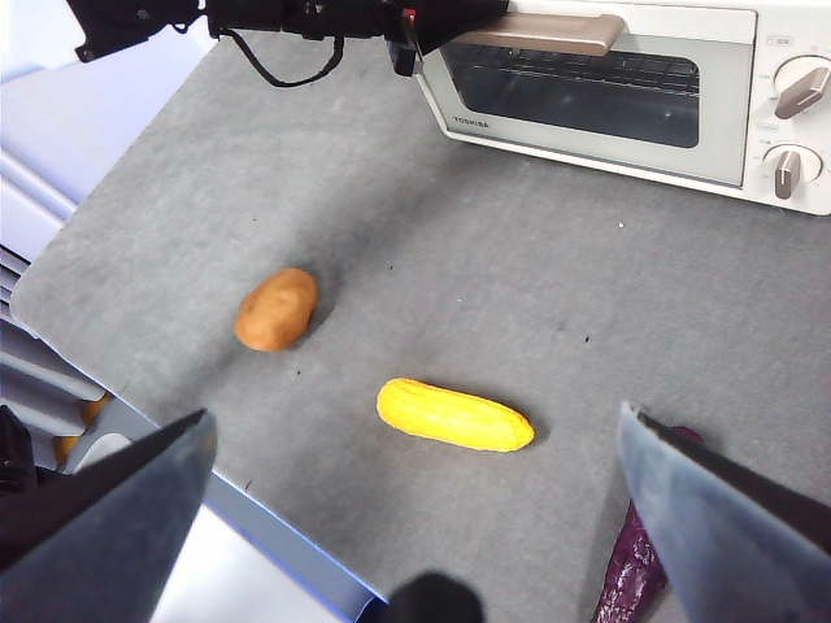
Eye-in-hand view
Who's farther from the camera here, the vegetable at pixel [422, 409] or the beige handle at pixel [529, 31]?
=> vegetable
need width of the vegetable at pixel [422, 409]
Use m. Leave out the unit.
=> 0.039
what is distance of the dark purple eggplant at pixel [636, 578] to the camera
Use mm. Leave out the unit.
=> 370
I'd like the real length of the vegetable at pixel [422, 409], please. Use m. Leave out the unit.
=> 0.130
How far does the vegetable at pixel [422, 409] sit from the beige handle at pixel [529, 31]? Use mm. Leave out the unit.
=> 290
